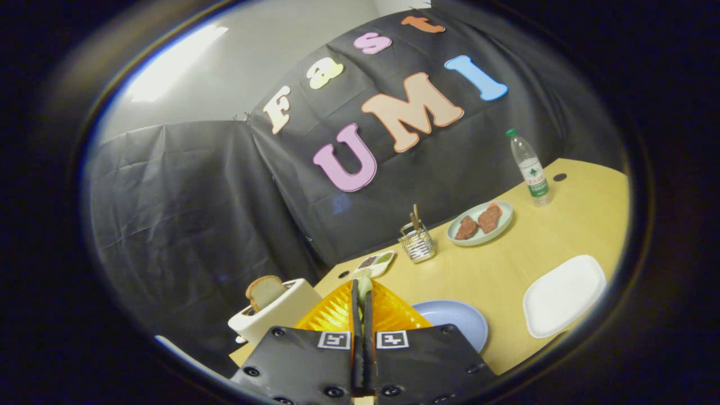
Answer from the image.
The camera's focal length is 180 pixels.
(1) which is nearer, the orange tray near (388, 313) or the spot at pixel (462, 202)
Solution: orange tray near (388, 313)
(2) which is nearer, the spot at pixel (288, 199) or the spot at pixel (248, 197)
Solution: spot at pixel (248, 197)
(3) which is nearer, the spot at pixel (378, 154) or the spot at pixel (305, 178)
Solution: spot at pixel (378, 154)
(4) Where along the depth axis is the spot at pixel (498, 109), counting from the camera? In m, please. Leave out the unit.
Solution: 0.515
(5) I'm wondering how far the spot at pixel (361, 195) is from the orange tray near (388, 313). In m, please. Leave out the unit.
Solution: 0.817
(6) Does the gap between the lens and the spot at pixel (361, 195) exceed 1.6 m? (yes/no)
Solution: No.
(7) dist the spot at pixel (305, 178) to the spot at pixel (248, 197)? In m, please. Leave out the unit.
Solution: 0.352
